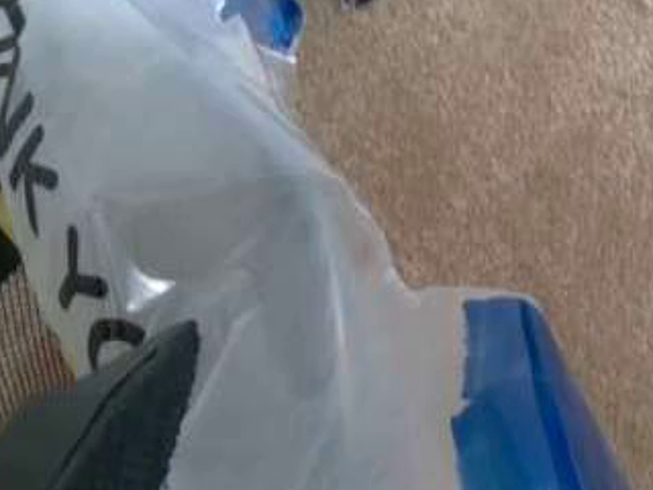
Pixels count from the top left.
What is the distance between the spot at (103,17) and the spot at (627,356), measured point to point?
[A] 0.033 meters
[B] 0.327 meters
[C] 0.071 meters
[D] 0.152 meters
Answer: B
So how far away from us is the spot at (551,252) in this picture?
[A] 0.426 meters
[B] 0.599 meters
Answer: A
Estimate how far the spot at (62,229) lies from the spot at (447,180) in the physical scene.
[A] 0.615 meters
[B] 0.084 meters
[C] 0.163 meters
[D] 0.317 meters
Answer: D
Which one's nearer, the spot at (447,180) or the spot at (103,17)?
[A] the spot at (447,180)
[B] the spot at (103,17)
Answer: B
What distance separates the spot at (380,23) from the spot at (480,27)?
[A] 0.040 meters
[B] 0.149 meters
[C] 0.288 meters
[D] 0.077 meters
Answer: D
